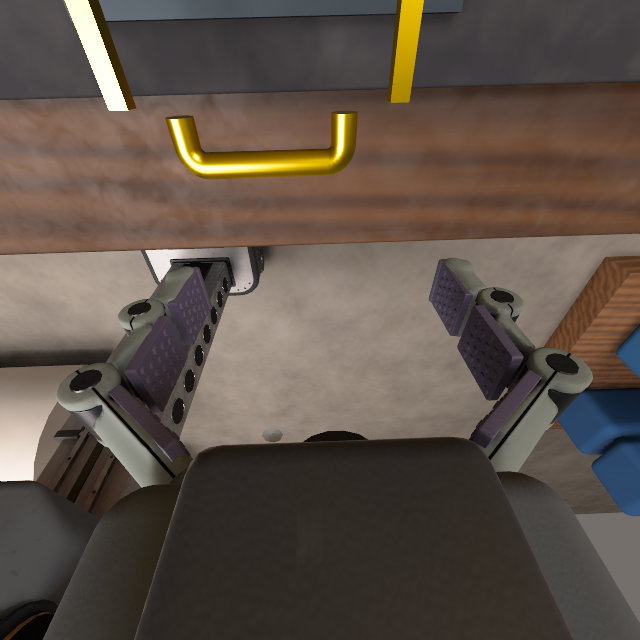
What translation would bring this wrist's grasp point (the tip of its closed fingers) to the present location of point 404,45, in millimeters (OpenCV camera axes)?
(49, -143, 33)

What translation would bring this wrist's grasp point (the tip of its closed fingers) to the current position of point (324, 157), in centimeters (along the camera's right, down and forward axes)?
(0.3, -9.7, 6.9)

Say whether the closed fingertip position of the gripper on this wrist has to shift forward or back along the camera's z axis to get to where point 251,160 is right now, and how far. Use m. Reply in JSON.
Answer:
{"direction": "forward", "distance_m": 0.069}

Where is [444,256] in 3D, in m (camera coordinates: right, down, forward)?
(0.596, -0.304, 1.411)

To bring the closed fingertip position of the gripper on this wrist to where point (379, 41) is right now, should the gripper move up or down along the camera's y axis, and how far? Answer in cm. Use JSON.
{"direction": "up", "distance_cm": 22.9}

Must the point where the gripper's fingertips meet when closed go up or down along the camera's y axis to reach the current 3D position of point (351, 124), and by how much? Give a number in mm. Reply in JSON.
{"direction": "up", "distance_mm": 112}

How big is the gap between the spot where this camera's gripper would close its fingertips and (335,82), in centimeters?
25.0

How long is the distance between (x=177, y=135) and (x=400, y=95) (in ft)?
0.48

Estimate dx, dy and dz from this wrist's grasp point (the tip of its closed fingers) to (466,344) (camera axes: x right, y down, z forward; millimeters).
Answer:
(55, 27, -28)

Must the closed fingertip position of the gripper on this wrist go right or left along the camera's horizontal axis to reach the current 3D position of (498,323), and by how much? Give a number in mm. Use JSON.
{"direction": "right", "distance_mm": 59}

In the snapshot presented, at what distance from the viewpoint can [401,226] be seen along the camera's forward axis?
15.49 inches

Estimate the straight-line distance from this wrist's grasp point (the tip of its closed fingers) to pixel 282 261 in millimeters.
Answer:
1301

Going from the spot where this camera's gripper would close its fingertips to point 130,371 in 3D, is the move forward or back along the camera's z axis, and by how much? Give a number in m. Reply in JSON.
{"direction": "back", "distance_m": 0.053}

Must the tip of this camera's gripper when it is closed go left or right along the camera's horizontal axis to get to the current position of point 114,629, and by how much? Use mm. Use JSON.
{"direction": "left", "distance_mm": 25}

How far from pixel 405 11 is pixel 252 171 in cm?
12.5

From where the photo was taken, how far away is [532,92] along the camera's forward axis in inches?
11.93

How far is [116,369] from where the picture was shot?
3.37 inches

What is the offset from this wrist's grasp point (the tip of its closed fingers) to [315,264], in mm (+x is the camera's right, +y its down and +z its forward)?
(-22, -249, 1278)

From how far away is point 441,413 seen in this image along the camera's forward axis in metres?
2.33
